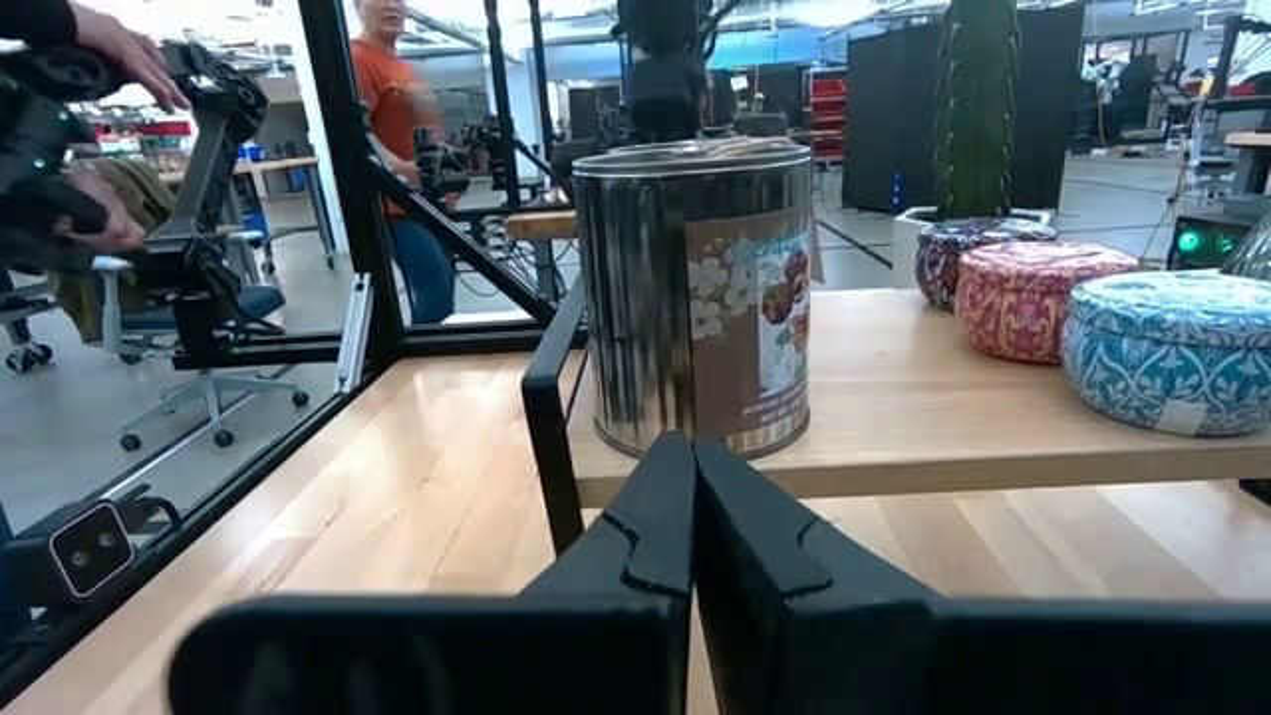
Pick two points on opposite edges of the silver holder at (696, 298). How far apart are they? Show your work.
Actual span ≈ 6.6 cm
Edges: (589, 308), (809, 292)
Apparent span = √((809 − 589)² + (308 − 292)²) = 221 px
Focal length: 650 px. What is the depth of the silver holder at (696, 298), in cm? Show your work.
Depth = focal length × actual span ÷ apparent span = 650 × 6.6 ÷ 221 = 19.4 cm
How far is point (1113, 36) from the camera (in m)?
4.271
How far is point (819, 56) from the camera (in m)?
4.361
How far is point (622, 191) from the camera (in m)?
0.172
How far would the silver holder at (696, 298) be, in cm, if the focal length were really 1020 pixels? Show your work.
Depth = focal length × actual span ÷ apparent span = 1020 × 6.6 ÷ 221 = 30.5 cm
